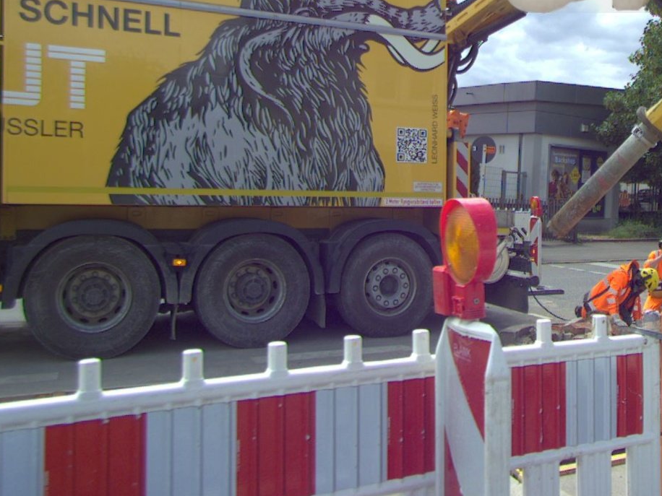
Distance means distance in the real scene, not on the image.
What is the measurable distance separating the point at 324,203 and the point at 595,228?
52.5ft

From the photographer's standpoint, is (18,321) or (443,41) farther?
(443,41)

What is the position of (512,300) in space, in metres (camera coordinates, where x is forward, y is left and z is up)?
(8.03, -2.09, -0.60)

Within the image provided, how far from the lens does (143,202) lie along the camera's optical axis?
7.16m

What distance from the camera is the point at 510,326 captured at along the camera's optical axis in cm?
711

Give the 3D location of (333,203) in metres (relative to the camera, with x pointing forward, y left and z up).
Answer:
(7.55, -0.05, 0.45)

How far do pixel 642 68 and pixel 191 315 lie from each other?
19.4 meters

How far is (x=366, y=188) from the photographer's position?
725 cm

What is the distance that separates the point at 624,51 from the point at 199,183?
23.0m

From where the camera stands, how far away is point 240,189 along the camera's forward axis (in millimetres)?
6912

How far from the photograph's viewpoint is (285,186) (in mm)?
7001

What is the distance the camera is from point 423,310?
7.96 metres

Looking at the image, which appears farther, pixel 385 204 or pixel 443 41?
pixel 443 41

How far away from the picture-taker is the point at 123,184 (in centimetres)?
658

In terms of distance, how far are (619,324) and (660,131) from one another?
204cm

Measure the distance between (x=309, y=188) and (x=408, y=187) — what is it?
1052 millimetres

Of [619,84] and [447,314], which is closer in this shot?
[447,314]

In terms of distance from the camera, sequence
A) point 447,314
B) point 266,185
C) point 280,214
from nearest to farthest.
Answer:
point 266,185 → point 280,214 → point 447,314

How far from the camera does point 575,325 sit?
7.08m

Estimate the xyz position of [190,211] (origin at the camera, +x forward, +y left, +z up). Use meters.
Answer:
(7.21, 1.33, 0.35)

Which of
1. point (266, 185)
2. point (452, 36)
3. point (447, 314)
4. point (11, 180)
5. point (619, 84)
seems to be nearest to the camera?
point (11, 180)

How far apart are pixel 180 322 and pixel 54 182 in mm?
2333

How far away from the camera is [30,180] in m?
6.36
